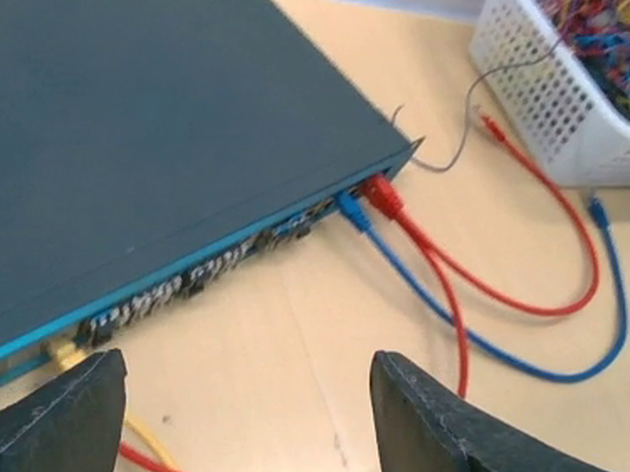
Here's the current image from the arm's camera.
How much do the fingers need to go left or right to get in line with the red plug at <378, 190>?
right by 0.084 m
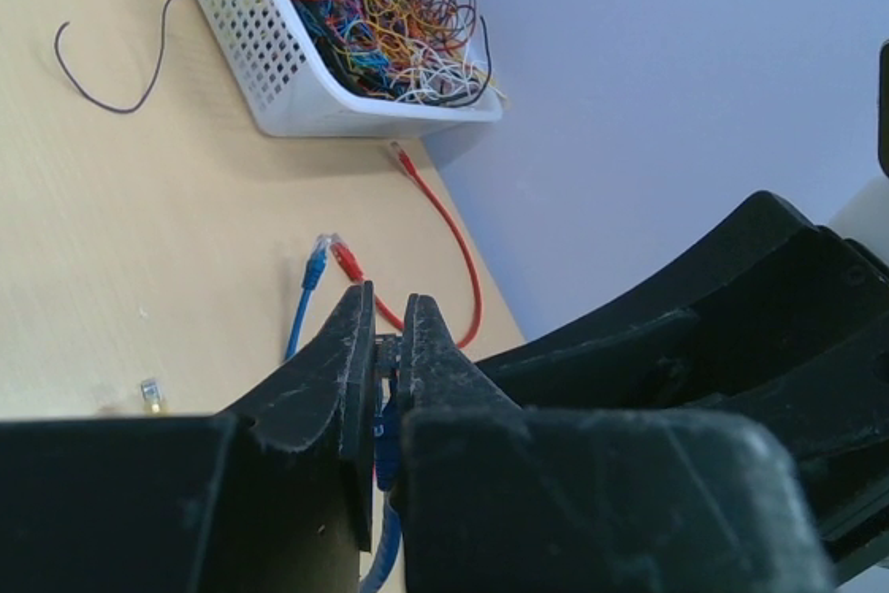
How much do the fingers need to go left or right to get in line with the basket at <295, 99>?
left by 0.089 m
